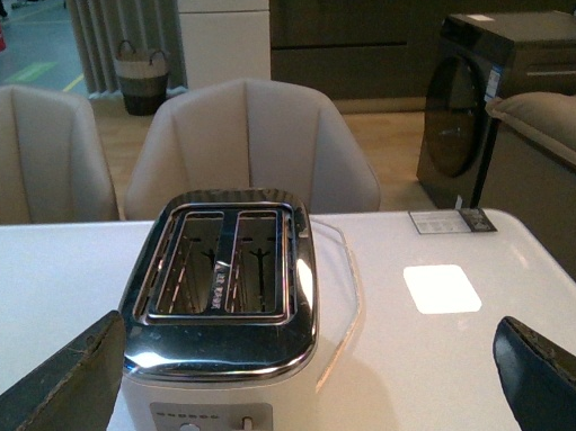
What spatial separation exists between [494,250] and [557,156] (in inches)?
33.56

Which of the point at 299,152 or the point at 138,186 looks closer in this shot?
the point at 138,186

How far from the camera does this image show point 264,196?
0.463m

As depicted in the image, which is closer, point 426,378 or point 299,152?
point 426,378

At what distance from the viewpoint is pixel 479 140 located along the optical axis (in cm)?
180.0

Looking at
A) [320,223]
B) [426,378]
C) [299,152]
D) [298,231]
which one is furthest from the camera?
[299,152]

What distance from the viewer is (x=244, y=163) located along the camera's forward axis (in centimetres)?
95.0

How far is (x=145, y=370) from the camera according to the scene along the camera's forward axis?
0.282 metres

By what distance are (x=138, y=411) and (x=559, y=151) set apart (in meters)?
1.414

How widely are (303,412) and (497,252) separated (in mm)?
504

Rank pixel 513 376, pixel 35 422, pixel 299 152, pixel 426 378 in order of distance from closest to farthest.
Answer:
pixel 35 422 < pixel 513 376 < pixel 426 378 < pixel 299 152

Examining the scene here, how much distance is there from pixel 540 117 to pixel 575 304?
1.015 m

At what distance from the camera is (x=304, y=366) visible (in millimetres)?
298

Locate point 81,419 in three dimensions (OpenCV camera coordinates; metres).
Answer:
(-0.037, 0.037, 0.078)

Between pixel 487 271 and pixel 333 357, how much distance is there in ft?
0.969

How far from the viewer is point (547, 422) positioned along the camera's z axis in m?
0.084

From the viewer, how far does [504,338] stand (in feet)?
0.321

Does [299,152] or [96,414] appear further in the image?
[299,152]

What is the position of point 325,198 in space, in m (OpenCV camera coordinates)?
(0.075, -0.034, 0.921)

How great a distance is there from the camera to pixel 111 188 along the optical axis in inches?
34.61

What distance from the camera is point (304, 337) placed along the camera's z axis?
0.304 m

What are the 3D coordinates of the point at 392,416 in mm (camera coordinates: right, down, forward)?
(108, 208, 459)

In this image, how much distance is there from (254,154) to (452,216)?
412mm
